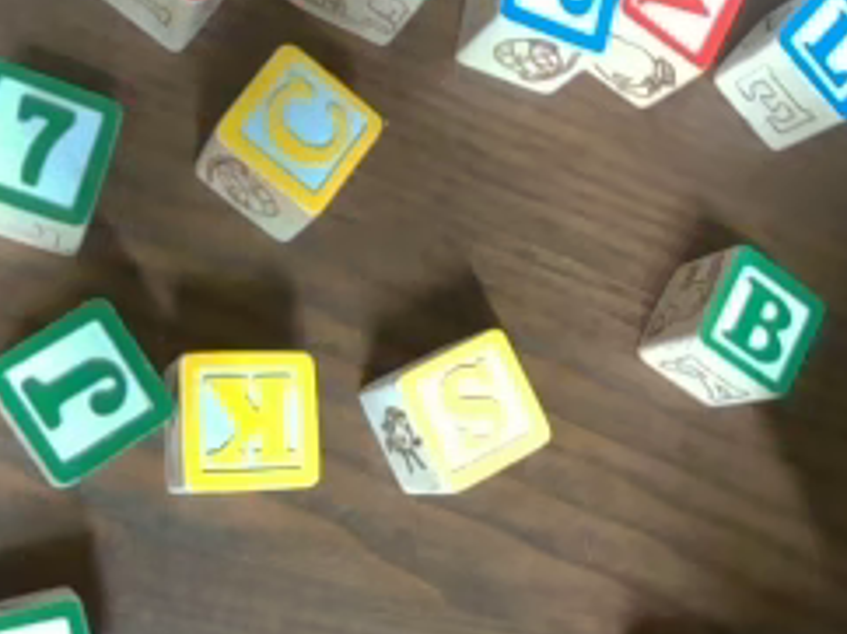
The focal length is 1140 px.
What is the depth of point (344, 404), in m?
0.288
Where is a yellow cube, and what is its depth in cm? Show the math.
Position in the image: (246, 411)
Endpoints: (173, 422), (316, 422)
Size in the image = 316 - 173 = 143 px
Actual size ≈ 3.2 cm
Depth = focal length · actual size / size in the image = 1140 · 3.2 / 143 = 25.5 cm
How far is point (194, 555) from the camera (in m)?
0.274
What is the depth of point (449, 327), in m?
0.298
